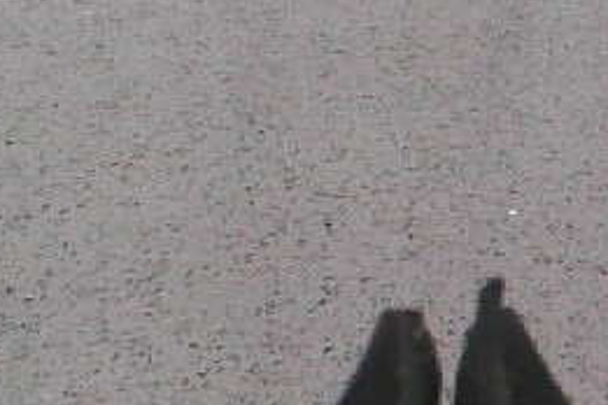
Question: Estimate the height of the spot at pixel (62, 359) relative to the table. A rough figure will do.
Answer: 0 millimetres

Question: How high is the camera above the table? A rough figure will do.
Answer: 265 millimetres

